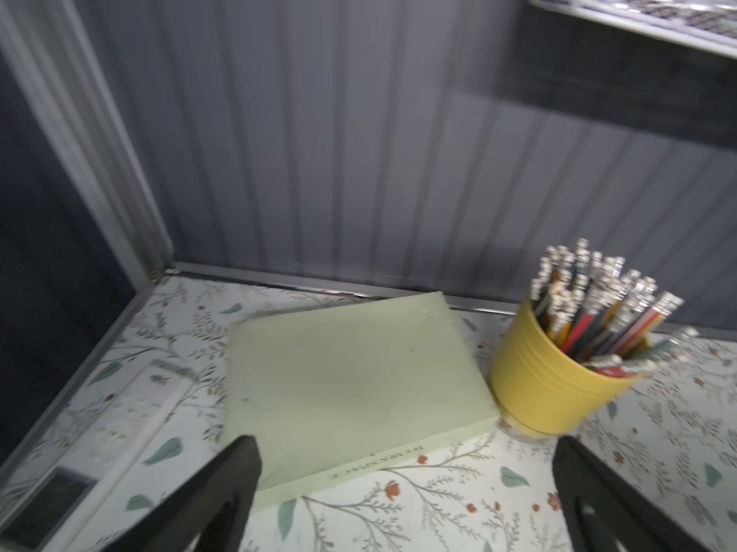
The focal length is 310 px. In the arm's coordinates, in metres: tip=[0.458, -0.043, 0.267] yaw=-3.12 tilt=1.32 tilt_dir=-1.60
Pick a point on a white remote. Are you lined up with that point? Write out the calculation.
White remote: at (59, 507)
Spot straight below the gripper: below the image
Offset right in the image ≈ -0.233 m
Offset up in the image ≈ 0.033 m
Image right, in the arm's axes = (cos(yaw), sin(yaw)) = (cos(-3.12), sin(-3.12)) = (-1.000, -0.022)
Image up, in the arm's axes = (-sin(yaw), cos(yaw)) = (0.022, -1.000)
Move = offset right * image right + offset up * image up = -0.233 * (-1.000, -0.022) + 0.033 * (0.022, -1.000) = (0.234, -0.028) m
Goal = tip + move = (0.458, -0.043) + (0.234, -0.028) = (0.692, -0.071) m
Distance to move = sqrt(0.234^2 + (-0.028)^2) = 0.236 m
Lined up (within 0.02 m)? 0.236 >= 0.02, so no
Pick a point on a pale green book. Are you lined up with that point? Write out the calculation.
Pale green book: at (357, 388)
Spot straight below the gripper: below the image
Offset right in the image ≈ -0.010 m
Offset up in the image ≈ 0.135 m
Image right, in the arm's axes = (cos(yaw), sin(yaw)) = (cos(-3.12), sin(-3.12)) = (-1.000, -0.022)
Image up, in the arm's axes = (-sin(yaw), cos(yaw)) = (0.022, -1.000)
Move = offset right * image right + offset up * image up = -0.010 * (-1.000, -0.022) + 0.135 * (0.022, -1.000) = (0.013, -0.135) m
Goal = tip + move = (0.458, -0.043) + (0.013, -0.135) = (0.471, -0.178) m
Distance to move = sqrt(0.013^2 + (-0.135)^2) = 0.136 m
Lined up (within 0.02 m)? 0.136 >= 0.02, so no
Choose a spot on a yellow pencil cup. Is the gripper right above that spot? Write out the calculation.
Yellow pencil cup: at (550, 392)
Spot straight below the gripper: below the image
Offset right in the image ≈ 0.163 m
Offset up in the image ≈ 0.108 m
Image right, in the arm's axes = (cos(yaw), sin(yaw)) = (cos(-3.12), sin(-3.12)) = (-1.000, -0.022)
Image up, in the arm's axes = (-sin(yaw), cos(yaw)) = (0.022, -1.000)
Move = offset right * image right + offset up * image up = 0.163 * (-1.000, -0.022) + 0.108 * (0.022, -1.000) = (-0.161, -0.112) m
Goal = tip + move = (0.458, -0.043) + (-0.161, -0.112) = (0.297, -0.155) m
Distance to move = sqrt((-0.161)^2 + (-0.112)^2) = 0.196 m
Lined up (within 0.02 m)? 0.196 >= 0.02, so no
